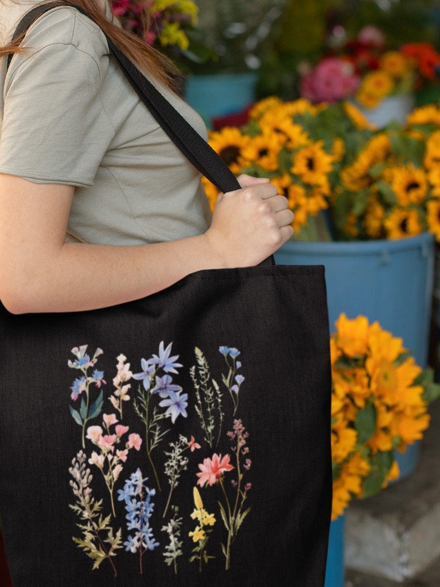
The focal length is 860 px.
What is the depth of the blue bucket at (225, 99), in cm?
269.5
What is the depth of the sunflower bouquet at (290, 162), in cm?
175.0
